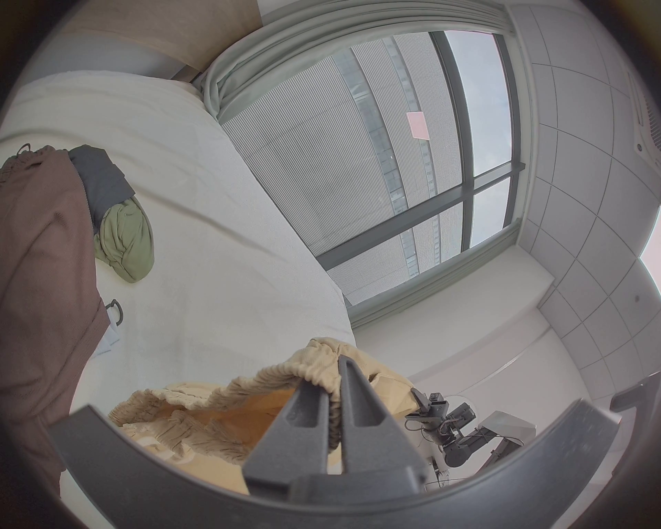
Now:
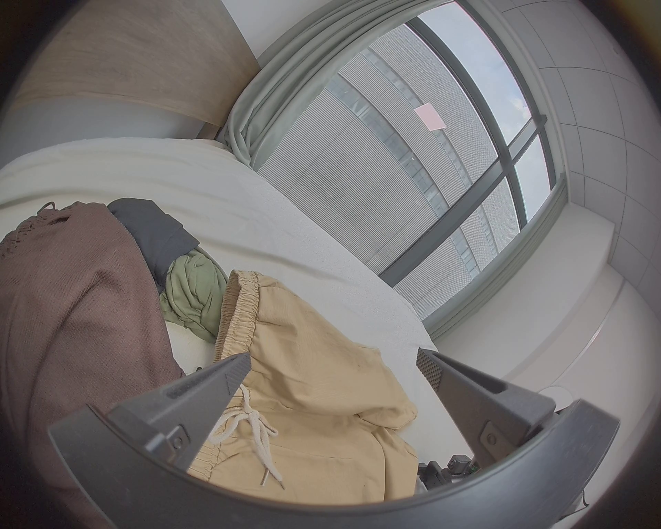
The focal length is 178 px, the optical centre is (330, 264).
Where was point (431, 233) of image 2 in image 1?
[379, 230]
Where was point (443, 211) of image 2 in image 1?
[401, 211]
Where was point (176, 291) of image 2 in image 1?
[107, 234]
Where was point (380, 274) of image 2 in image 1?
[319, 255]
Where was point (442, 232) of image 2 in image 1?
[389, 232]
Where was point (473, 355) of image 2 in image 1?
[393, 349]
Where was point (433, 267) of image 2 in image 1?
[373, 261]
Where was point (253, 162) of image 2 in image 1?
[221, 115]
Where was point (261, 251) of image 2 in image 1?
[193, 208]
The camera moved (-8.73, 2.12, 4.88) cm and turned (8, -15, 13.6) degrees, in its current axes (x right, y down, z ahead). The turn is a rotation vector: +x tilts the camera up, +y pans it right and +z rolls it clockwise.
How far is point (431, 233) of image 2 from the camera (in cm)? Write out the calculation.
Match in image 1: (379, 230)
Lens distortion: too large to triangulate
Estimated depth ≈ 134.8 cm
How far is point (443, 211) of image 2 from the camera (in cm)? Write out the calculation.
Match in image 1: (401, 211)
Lens distortion: too large to triangulate
Estimated depth ≈ 131.5 cm
